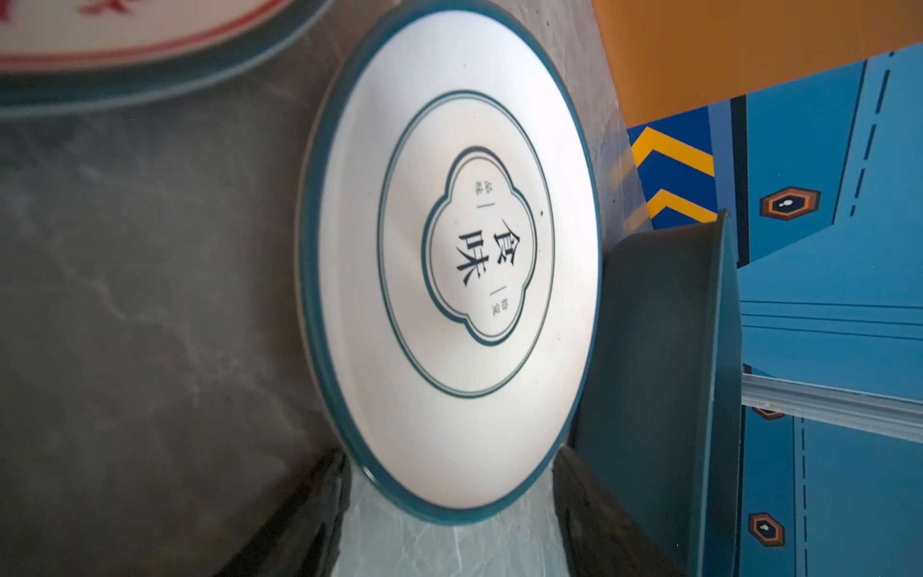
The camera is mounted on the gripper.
the cream plate at (x=447, y=265) depth from viewpoint (centimetres) ... 12
